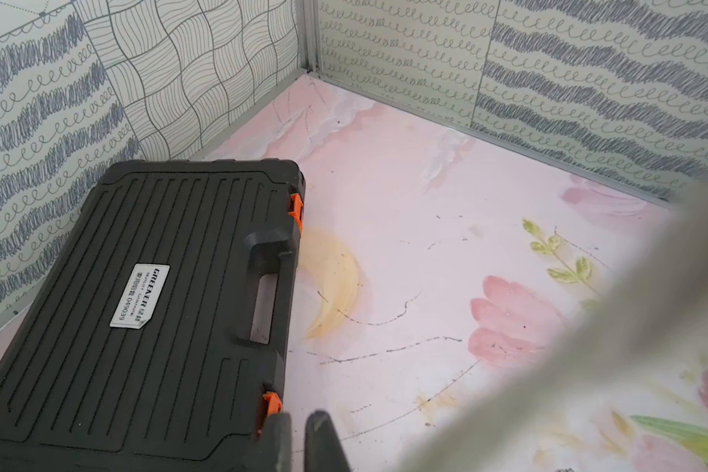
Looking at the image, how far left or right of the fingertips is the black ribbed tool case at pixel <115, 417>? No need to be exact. Looks like 156 mm left.
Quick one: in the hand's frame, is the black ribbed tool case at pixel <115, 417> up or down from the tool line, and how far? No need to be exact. Move the gripper 219 mm down.
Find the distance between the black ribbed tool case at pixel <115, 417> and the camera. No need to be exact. Maybe 346 mm.
